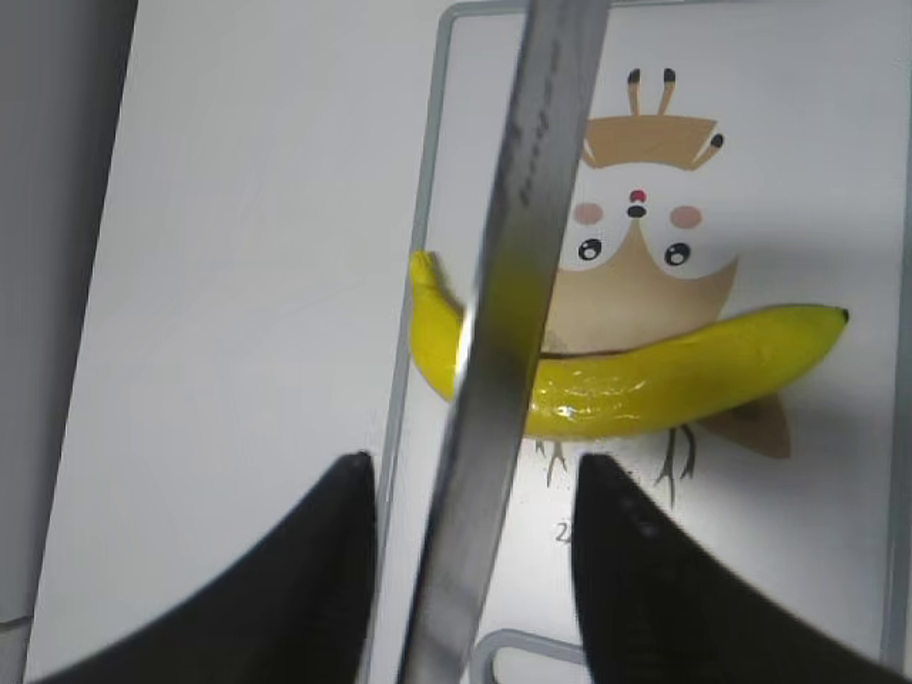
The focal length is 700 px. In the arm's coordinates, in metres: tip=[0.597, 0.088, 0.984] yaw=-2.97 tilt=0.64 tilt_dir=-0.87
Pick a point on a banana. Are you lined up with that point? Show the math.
Banana: at (686, 378)
Where the gripper would land if lowered vertically: (626, 473)
Gap right in the picture ≈ 0.028 m
Gap up in the picture ≈ 0.037 m
Picture right, in the arm's axes = (cos(yaw), sin(yaw)) = (cos(-2.97), sin(-2.97)) = (-0.985, -0.171)
Picture up, in the arm's axes = (-sin(yaw), cos(yaw)) = (0.171, -0.985)
Move = gap right × picture right + gap up × picture up = 0.028 × (-0.985, -0.171) + 0.037 × (0.171, -0.985) = (-0.021, -0.041) m
Target = tip + move = (0.597, 0.088) + (-0.021, -0.041) = (0.576, 0.047) m
Distance to move = √((-0.021)² + (-0.041)²) = 0.046 m
Lined up (within 0.02 m)? 0.046 ≥ 0.02, so no
